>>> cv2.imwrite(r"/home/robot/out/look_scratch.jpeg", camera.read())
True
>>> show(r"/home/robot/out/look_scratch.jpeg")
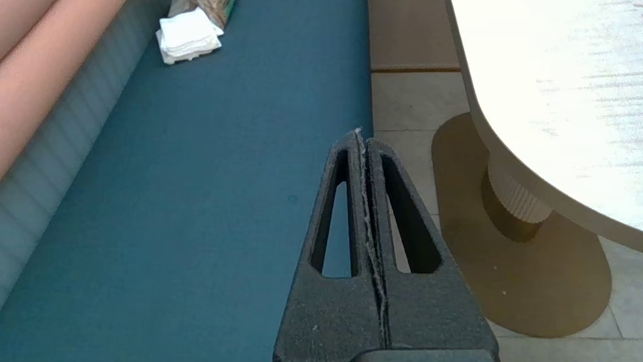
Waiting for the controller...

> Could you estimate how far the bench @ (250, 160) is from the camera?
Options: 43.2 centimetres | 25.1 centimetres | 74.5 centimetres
74.5 centimetres
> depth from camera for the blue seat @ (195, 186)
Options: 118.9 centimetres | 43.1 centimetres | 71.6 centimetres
71.6 centimetres
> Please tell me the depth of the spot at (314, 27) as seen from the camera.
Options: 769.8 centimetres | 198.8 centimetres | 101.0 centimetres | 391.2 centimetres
101.0 centimetres
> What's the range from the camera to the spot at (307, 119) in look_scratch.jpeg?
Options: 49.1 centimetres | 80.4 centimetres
80.4 centimetres
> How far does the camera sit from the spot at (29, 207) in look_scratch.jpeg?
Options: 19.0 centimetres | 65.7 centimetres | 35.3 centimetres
65.7 centimetres
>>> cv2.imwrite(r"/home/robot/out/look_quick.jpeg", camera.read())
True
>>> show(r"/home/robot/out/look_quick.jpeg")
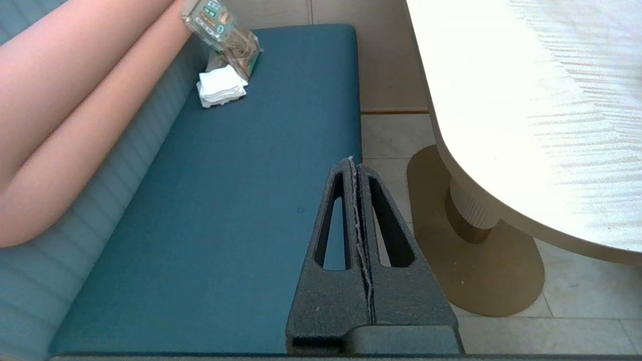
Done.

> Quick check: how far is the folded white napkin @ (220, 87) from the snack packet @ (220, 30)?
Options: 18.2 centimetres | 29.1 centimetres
18.2 centimetres
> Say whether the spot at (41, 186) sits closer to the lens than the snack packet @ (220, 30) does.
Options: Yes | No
Yes
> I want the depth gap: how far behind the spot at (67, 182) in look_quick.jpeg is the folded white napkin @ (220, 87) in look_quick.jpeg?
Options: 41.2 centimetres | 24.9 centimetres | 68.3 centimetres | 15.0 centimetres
41.2 centimetres
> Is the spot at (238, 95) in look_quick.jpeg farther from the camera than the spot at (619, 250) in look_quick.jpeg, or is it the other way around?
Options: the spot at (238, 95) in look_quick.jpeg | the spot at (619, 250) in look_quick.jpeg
the spot at (238, 95) in look_quick.jpeg
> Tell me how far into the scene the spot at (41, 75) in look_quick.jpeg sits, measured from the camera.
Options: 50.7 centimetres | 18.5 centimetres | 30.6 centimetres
50.7 centimetres
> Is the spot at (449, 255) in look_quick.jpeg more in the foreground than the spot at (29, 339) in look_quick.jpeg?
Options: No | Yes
No
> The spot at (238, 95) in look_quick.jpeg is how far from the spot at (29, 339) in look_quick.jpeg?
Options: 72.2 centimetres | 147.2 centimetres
72.2 centimetres
